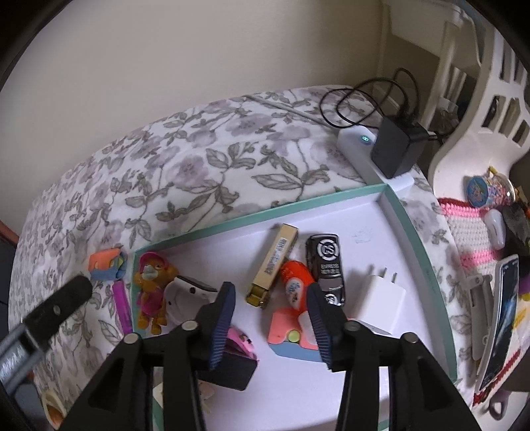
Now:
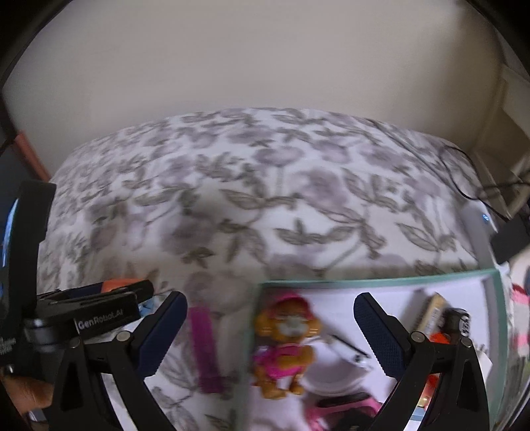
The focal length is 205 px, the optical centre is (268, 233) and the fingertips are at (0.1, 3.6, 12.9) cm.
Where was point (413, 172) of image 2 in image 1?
[278, 126]
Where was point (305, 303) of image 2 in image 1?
[160, 257]
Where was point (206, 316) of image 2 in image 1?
[123, 288]
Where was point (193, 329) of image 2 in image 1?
[115, 300]
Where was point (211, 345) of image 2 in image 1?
[127, 307]
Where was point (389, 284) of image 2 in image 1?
[223, 229]
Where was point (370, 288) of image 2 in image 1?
[210, 236]
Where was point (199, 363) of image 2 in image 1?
[121, 322]
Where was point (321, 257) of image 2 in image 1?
[185, 224]
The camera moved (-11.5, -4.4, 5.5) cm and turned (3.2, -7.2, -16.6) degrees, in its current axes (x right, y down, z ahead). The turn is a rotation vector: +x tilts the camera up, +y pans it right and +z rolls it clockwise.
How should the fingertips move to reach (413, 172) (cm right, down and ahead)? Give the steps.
In image 1: (278, 126)
Lens distortion: too large to triangulate
Estimated depth ≈ 23.4 cm
Right of the camera ≈ 21.1 cm
Down from the camera ≈ -9.0 cm
From the fingertips = (right, down, depth) − fingertips = (21.1, -9.0, 23.4) − (0.1, 3.6, 12.9) = (21.0, -12.6, 10.5) cm
Between the fingers? no
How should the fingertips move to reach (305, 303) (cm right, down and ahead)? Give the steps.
In image 1: (160, 257)
Lens distortion: too large to triangulate
Estimated depth ≈ 13.4 cm
Right of the camera ≈ 2.6 cm
Down from the camera ≈ 4.8 cm
From the fingertips = (right, down, depth) − fingertips = (2.6, 4.8, 13.4) − (0.1, 3.6, 12.9) = (2.5, 1.2, 0.5) cm
Between the fingers? maybe
